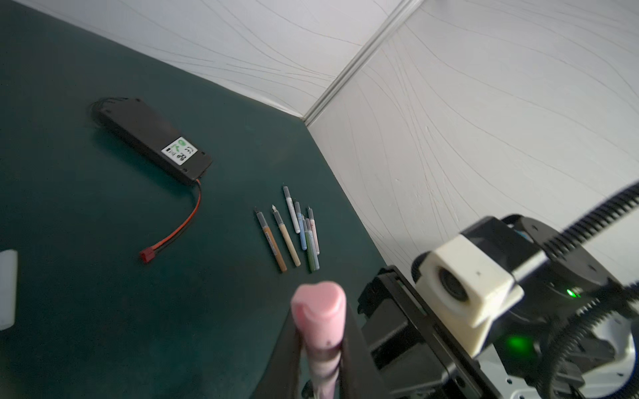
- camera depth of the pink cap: 6.1 centimetres
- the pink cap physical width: 1.5 centimetres
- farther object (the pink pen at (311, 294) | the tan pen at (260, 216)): the tan pen
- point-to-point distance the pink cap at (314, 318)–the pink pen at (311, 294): 0.6 centimetres
